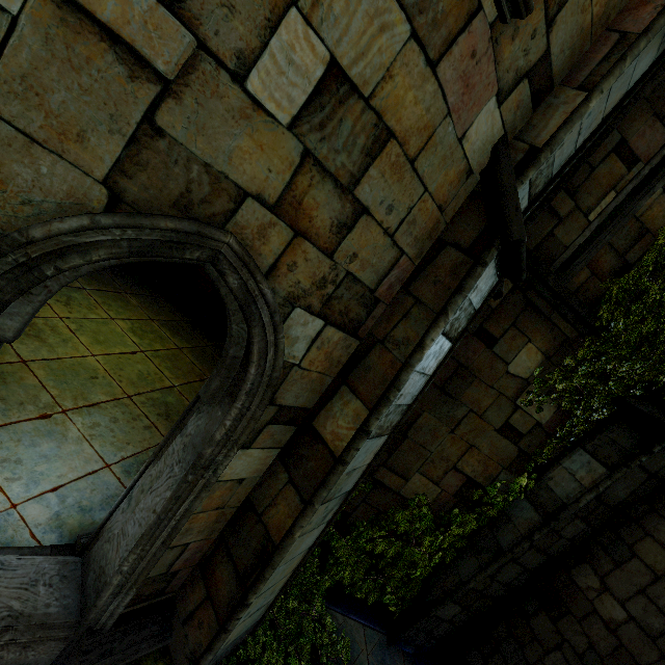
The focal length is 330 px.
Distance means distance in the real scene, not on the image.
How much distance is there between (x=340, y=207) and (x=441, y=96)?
986mm

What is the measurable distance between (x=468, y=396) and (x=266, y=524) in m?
3.31

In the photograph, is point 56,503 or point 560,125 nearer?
point 560,125

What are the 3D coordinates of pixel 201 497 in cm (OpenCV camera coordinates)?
(-113, 142, 286)

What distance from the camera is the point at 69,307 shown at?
6969 millimetres

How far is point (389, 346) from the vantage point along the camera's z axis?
9.93 feet

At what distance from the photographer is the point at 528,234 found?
14.8 feet

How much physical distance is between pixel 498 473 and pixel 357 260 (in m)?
4.72

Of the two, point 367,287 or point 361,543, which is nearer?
point 367,287

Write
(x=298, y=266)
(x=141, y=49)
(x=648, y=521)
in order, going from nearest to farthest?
(x=141, y=49), (x=298, y=266), (x=648, y=521)

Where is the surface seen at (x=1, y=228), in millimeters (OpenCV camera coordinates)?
(-1615, -510, 1623)

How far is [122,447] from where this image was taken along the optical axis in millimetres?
5160

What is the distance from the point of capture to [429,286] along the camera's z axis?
2.95 meters

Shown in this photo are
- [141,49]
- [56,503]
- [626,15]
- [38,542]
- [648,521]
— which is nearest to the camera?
[141,49]

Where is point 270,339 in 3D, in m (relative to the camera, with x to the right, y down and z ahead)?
(-0.45, 0.05, 2.43)

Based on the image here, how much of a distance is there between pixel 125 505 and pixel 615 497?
625 centimetres

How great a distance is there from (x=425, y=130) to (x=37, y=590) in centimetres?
514

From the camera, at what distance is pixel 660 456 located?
4531mm

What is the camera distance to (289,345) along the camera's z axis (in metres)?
2.65

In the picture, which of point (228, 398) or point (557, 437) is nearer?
point (228, 398)

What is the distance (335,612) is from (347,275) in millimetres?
5361

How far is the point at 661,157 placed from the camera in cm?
436

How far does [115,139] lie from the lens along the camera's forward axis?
1.62m
